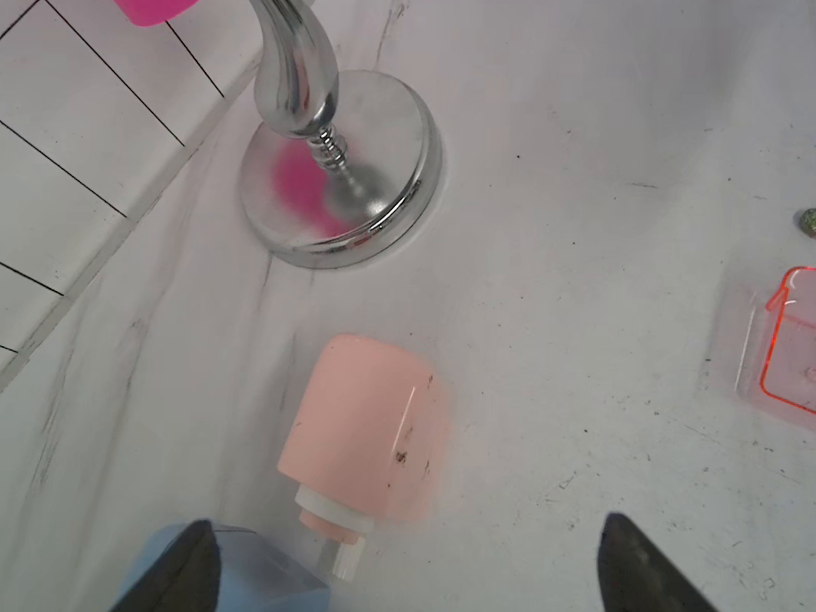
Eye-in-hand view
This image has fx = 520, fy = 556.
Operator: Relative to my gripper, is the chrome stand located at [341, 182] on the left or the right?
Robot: left
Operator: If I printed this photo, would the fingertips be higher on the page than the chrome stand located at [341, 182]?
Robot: no
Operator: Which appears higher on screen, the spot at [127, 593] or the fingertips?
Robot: the fingertips
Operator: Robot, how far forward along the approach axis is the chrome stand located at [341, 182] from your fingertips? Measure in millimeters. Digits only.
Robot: 254
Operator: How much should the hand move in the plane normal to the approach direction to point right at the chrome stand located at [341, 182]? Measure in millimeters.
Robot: 29 left and 29 down
